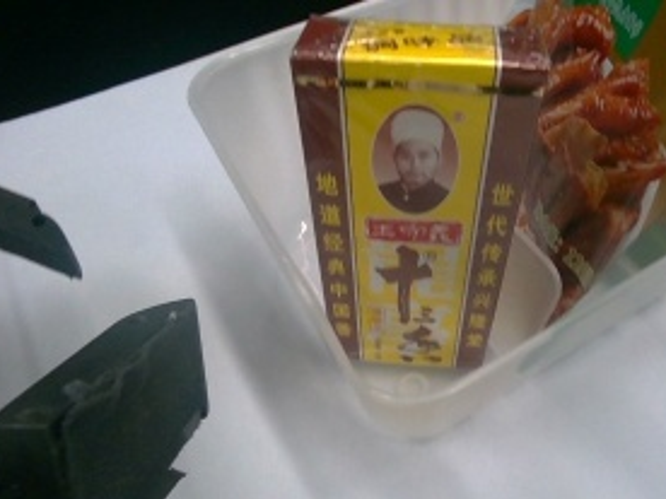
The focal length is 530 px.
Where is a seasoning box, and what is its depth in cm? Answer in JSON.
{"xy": [418, 92], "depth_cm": 12.1}
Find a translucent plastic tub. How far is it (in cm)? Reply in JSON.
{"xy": [416, 401], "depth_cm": 15.3}
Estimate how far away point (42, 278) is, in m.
0.256
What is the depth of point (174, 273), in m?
0.256
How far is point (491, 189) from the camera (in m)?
0.140
